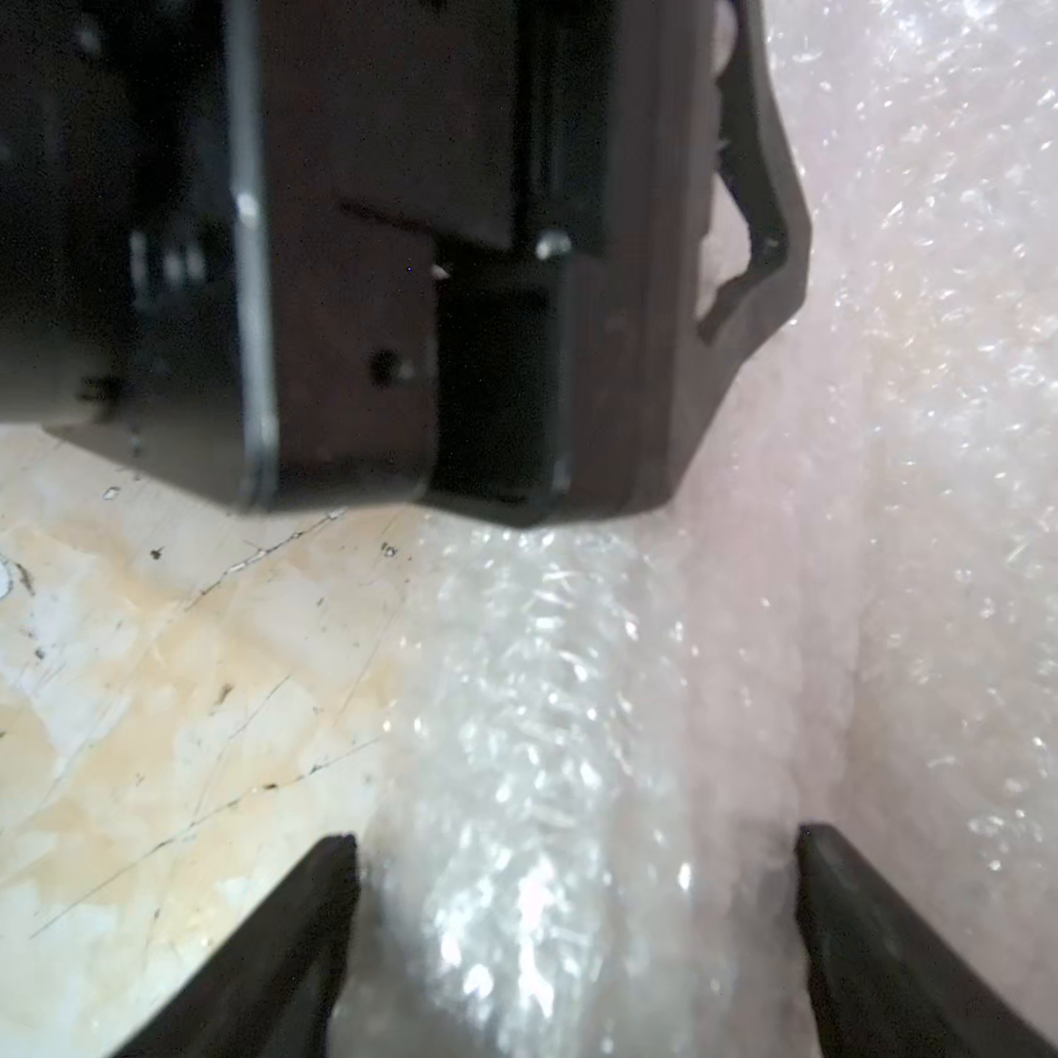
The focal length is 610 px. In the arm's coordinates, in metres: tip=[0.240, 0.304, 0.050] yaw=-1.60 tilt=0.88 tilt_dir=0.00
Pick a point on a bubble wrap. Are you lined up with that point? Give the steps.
Bubble wrap: at (931, 630)
Where the gripper would land, going straight down: (579, 869)
Gap right in the picture: about 0.085 m
Gap up in the picture: about 0.048 m
Picture right, in the arm's axes = (cos(yaw), sin(yaw)) = (cos(-1.60), sin(-1.60)) = (-0.029, -1.000)
Picture up, in the arm's axes = (-sin(yaw), cos(yaw)) = (1.000, -0.029)
Move = gap right * picture right + gap up * picture up = 0.085 * (-0.029, -1.000) + 0.048 * (1.000, -0.029) = (0.046, -0.086) m
Goal = tip + move = (0.240, 0.304) + (0.046, -0.086) = (0.286, 0.218) m
Distance to move = sqrt(0.046^2 + (-0.086)^2) = 0.098 m
Lined up (within 0.02 m)? 0.098 >= 0.02, so no
